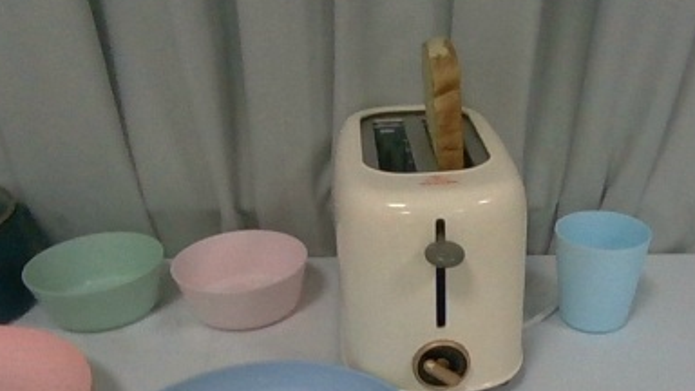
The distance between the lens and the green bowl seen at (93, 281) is 68 cm.
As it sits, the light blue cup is 8 cm tall.
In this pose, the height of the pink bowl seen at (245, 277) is 4 cm.
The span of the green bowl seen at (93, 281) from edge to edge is 11 cm.
